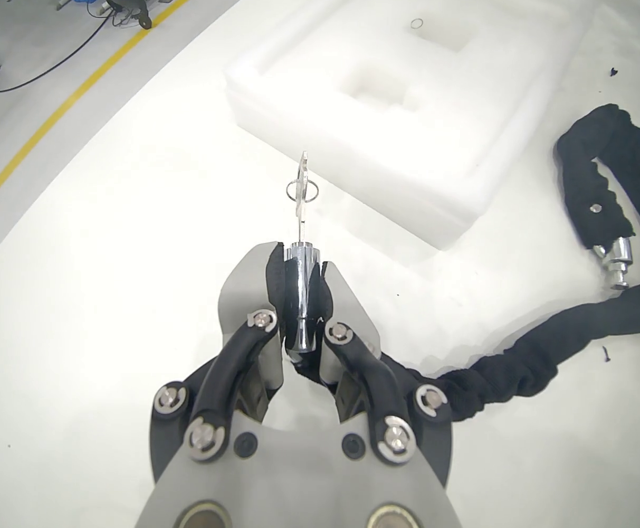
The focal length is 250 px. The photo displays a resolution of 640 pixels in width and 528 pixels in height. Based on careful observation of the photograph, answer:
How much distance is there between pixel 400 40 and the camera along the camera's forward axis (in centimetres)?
20.5

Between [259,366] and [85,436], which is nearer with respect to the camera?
[259,366]

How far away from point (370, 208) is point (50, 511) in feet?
0.965

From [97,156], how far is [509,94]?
1.118ft

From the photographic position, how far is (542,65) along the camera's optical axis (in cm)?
19.0

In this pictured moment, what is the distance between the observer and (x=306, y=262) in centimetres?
11.8

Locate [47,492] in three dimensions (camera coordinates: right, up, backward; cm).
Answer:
(-17.5, -14.7, -12.6)

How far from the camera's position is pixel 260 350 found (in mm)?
83

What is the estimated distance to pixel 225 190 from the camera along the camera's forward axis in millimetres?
193

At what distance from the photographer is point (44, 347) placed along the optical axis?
155 millimetres

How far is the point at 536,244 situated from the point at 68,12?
10.860 ft

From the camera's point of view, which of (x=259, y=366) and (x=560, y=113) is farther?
(x=560, y=113)

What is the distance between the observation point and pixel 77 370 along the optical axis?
0.495ft

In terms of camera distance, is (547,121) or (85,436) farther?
(547,121)

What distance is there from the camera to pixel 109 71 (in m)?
1.260

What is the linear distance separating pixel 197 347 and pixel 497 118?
250mm

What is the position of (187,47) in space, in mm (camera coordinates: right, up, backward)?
(-145, 238, -256)

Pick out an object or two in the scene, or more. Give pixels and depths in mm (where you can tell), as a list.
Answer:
- foam tray (454, 216): 150 mm
- key (301, 194)
- lock barrel (301, 305): 109 mm
